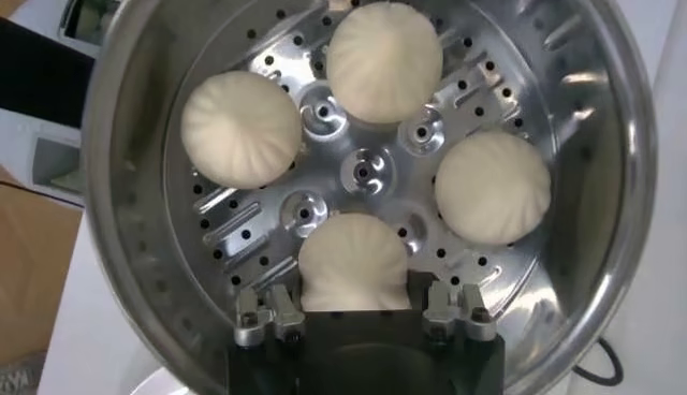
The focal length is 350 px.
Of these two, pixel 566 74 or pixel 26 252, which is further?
pixel 26 252

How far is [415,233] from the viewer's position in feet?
0.829

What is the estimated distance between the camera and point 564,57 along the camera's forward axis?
8.38 inches

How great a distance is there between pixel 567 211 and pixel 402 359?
0.518 ft

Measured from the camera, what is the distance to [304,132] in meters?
0.249

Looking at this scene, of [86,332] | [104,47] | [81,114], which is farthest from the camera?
[81,114]

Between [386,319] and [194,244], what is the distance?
0.499 feet

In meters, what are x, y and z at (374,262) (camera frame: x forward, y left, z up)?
(0.225, -0.018, -0.037)

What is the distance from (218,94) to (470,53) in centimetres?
17.5

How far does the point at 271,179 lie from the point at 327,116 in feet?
0.202

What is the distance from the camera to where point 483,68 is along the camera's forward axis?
9.85 inches

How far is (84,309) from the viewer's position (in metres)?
0.396

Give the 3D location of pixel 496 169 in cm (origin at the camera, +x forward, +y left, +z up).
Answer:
(21.6, -9.2, 2.1)

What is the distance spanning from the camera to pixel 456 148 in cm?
23.3

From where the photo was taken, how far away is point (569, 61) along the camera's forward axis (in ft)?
0.689

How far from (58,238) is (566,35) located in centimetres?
144.4

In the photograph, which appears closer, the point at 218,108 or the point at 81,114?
the point at 218,108

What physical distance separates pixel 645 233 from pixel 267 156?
211 mm

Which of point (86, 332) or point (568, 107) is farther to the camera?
point (86, 332)

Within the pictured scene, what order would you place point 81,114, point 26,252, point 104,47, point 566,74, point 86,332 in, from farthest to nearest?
point 26,252, point 81,114, point 86,332, point 566,74, point 104,47

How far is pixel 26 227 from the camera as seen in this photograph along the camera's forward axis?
3.757 ft

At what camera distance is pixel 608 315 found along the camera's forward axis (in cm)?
18.4

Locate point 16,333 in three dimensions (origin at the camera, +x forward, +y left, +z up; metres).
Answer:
(1.151, 1.081, -0.424)
